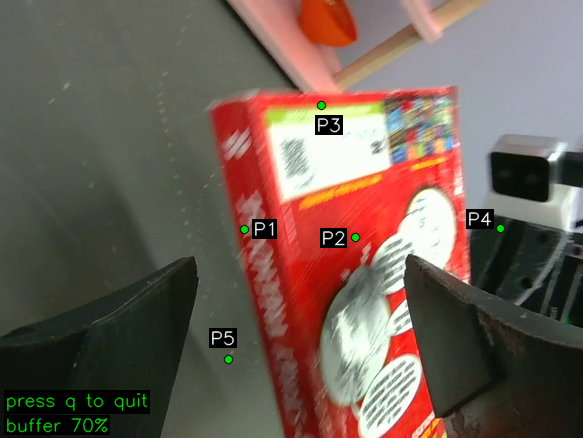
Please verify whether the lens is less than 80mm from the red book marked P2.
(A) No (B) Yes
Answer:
(A)
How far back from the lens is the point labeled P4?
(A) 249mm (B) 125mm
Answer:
(A)
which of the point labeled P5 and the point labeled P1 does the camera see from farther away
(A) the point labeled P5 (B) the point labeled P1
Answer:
(A)
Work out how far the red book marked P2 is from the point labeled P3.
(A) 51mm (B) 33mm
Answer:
(A)
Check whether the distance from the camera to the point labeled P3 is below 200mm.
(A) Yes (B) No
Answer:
(A)
